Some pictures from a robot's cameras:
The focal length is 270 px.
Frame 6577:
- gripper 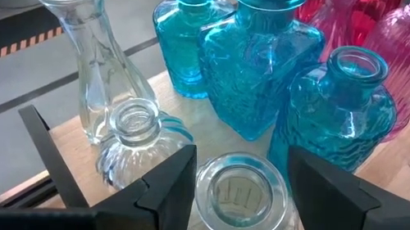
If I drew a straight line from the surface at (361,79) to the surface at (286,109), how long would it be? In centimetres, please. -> 4.7 cm.
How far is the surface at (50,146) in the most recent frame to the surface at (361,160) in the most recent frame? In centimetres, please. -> 20.2 cm.
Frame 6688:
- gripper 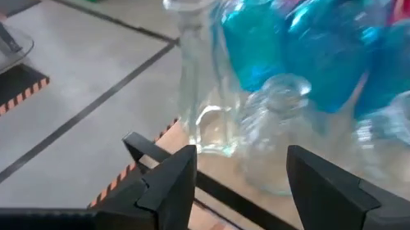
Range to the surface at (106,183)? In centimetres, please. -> 138.5 cm.
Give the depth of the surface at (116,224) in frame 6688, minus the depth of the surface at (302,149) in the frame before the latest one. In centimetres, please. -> -5.6 cm.
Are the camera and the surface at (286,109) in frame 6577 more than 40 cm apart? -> Nope.
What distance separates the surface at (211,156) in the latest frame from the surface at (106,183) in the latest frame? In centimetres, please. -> 130.9 cm.
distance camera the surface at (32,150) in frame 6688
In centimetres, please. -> 162.4 cm.
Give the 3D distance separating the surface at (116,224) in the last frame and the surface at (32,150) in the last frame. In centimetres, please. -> 188.3 cm.
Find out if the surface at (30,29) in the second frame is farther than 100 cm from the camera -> Yep.
